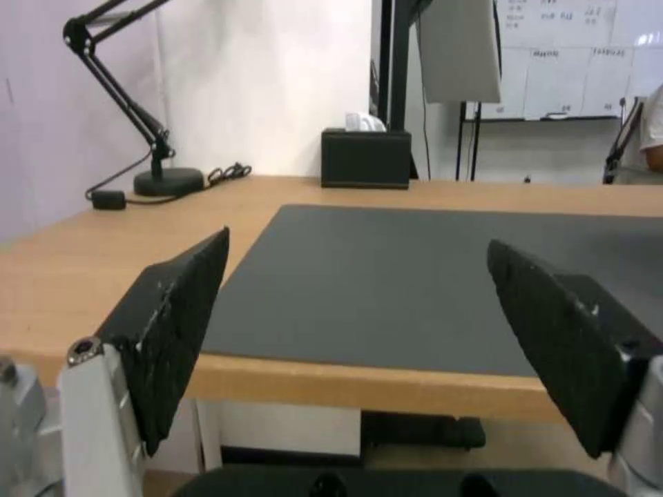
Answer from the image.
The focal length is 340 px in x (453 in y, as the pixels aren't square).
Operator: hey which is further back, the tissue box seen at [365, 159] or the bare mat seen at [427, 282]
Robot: The tissue box
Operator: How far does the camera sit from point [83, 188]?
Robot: 92.1 cm
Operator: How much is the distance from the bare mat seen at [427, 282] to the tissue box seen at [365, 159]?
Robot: 41.3 cm
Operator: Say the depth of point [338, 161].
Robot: 76.4 cm
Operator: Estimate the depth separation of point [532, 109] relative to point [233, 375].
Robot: 237.4 cm
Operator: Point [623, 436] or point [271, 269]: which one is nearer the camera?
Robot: Point [623, 436]
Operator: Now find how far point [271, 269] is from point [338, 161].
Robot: 39.4 cm
